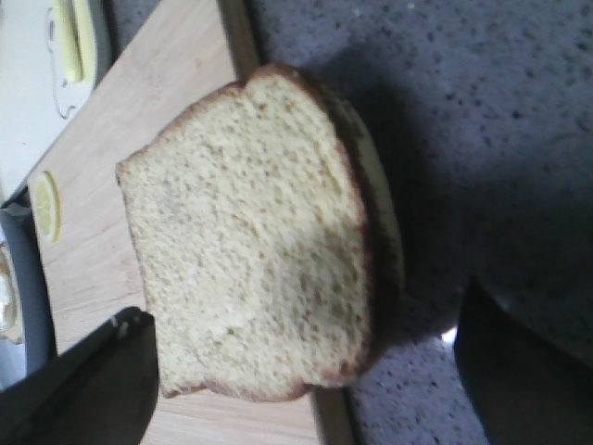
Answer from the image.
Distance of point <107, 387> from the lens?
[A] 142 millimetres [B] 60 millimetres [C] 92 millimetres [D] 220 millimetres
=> C
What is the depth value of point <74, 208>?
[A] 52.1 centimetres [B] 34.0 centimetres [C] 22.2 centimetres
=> B
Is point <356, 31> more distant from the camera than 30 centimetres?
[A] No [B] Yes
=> A
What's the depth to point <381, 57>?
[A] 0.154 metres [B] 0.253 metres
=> A
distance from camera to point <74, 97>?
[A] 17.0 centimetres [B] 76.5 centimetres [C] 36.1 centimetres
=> C
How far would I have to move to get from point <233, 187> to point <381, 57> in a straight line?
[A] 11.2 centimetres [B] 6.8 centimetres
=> B
